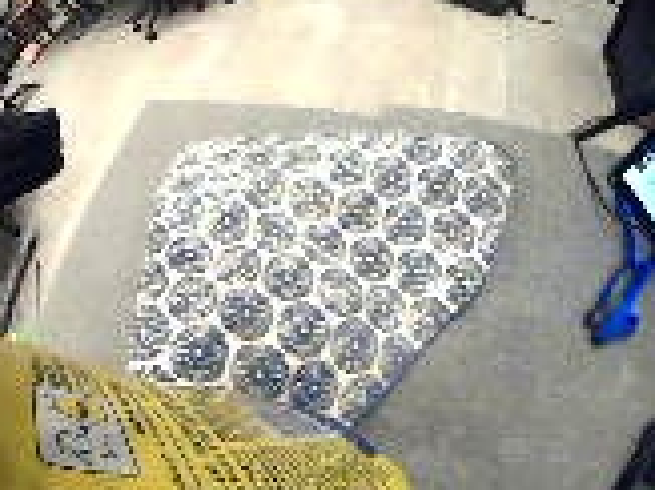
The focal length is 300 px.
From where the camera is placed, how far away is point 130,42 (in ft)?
5.25

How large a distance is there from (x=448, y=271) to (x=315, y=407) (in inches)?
5.64

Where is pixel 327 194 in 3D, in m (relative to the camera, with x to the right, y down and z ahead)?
(0.001, -0.042, 0.255)

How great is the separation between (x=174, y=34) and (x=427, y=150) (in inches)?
78.42

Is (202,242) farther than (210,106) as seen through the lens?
No

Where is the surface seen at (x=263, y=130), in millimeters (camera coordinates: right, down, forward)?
(-74, -136, 336)

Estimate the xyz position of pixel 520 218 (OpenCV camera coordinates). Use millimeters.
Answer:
(176, -21, 253)

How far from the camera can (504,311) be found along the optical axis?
0.772 ft

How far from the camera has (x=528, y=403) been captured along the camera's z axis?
0.21m

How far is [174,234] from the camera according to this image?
0.755 feet

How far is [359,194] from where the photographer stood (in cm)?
25.5

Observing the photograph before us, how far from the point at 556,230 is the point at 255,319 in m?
0.27

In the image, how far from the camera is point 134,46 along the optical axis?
1558mm

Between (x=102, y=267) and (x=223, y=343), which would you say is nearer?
(x=223, y=343)

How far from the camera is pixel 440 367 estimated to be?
0.763 ft

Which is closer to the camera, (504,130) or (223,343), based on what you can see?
(223,343)

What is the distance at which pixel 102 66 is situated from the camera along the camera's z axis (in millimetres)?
1606

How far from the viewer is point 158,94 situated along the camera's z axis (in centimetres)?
127.1

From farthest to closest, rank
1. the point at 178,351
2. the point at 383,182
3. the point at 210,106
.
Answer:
the point at 210,106
the point at 383,182
the point at 178,351

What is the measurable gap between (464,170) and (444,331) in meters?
0.14

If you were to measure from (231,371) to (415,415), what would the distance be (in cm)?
15.0

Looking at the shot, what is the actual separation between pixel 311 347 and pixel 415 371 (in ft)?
0.31

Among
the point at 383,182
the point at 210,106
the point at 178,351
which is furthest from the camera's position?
the point at 210,106
